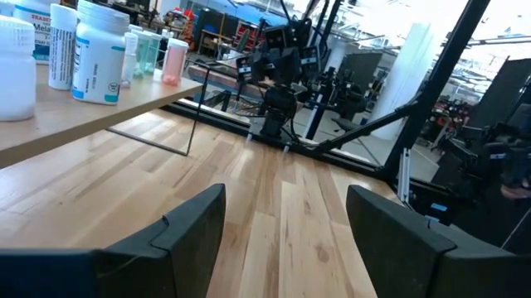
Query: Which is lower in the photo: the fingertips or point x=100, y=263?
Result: Point x=100, y=263
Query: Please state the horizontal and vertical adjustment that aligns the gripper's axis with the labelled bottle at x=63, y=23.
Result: Left 18.7cm, then up 8.1cm
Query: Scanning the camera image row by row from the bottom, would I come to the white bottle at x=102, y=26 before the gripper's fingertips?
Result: No
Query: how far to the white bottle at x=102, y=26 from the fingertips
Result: Approximately 22.9cm
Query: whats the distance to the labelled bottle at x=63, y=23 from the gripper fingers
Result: Approximately 25.7cm
